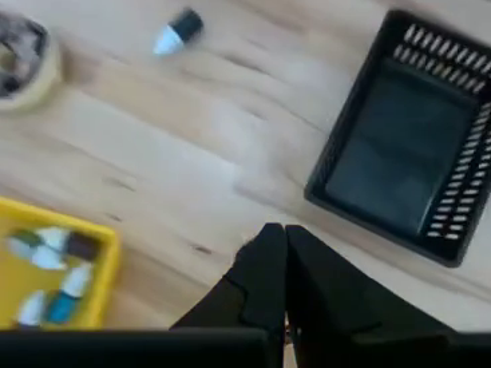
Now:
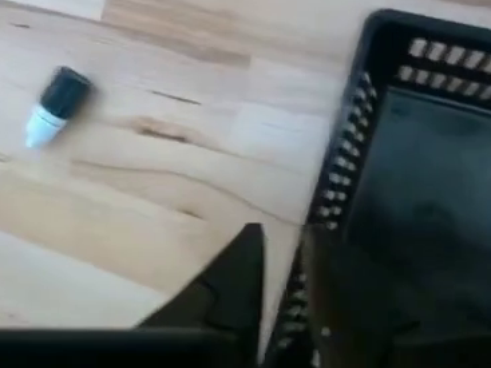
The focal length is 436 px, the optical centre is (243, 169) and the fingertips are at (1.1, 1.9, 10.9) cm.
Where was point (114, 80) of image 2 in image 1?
[218, 26]
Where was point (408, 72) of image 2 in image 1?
[399, 50]
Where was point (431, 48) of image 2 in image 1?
[416, 33]
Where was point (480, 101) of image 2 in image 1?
[433, 74]
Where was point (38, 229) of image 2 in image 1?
[145, 110]
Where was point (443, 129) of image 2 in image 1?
[409, 87]
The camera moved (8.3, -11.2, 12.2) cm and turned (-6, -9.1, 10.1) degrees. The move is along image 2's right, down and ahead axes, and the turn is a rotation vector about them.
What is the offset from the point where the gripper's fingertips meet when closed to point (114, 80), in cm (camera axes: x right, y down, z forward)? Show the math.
Same point in image 1: (218, 26)
Lens distortion: small
With the camera's turn undone = (218, 26) rotated by (6, 9.1, -10.1) degrees = (258, -25)
Parallax in x = 258 - 114 = 144 px
Pixels from centre = 258 - 243 = 15 px
Depth = (focal length * move right - pixels from centre * move ahead) / parallax = (436 * 8.3 - 15 * 12.2) / 144 = (3618.8 - 183) / 144 = 3435.8 / 144 = 23.9 cm
Right of the camera = (x - centre x) * depth / focal length = (114 - 243) * 23.9 / 436 = -7.1 cm
Down from the camera = (y - centre y) * depth / focal length = (80 - 169) * 23.9 / 436 = -4.9 cm
Offset = (right, down, depth) - fingertips = (-7.1, -4.9, 23.9) - (1.1, 1.9, 10.9) = (-8.2, -6.8, 13.0) cm
Is that point where the fingertips would close? no
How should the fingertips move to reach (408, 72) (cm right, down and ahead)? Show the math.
Same point in image 1: (399, 50)
Lens distortion: small
With the camera's turn undone = (399, 50) rotated by (6, 9.1, -10.1) degrees = (459, -47)
Parallax in y = -47 - 72 = -119 px
Pixels from centre = -47 - 169 = -216 px
Depth = (focal length * move down - pixels from centre * move ahead) / parallax = (436 * (-11.2) - (-216) * 12.2) / (-119) = (-4883.2 - (-2635.2)) / (-119) = -2248 / (-119) = 18.9 cm
Right of the camera = (x - centre x) * depth / focal length = (408 - 243) * 18.9 / 436 = 7.2 cm
Down from the camera = (y - centre y) * depth / focal length = (72 - 169) * 18.9 / 436 = -4.2 cm
Offset = (right, down, depth) - fingertips = (7.2, -4.2, 18.9) - (1.1, 1.9, 10.9) = (6.1, -6.1, 8.0) cm
Is that point where the fingertips would close? no
